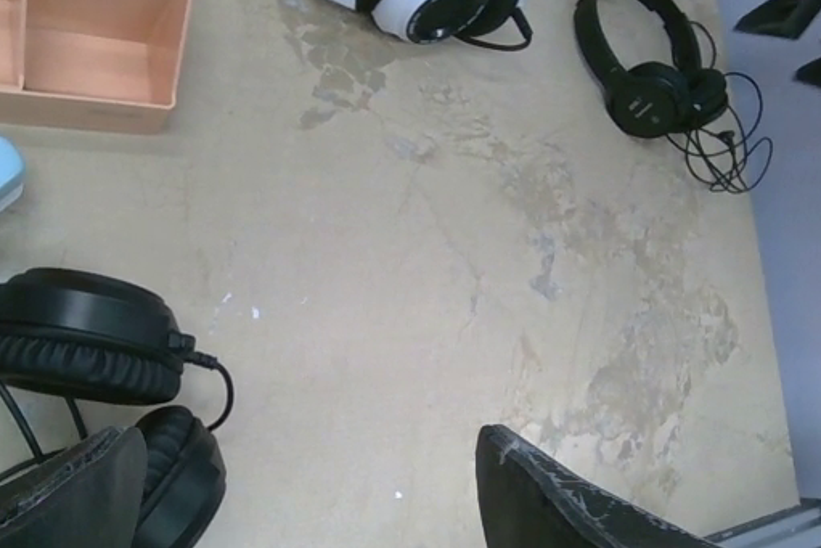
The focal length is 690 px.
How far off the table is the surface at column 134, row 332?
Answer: ~99 mm
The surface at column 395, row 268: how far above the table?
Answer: ~0 mm
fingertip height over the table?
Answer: ~285 mm
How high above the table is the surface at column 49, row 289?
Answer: ~92 mm
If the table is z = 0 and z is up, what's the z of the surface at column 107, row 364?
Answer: ~99 mm
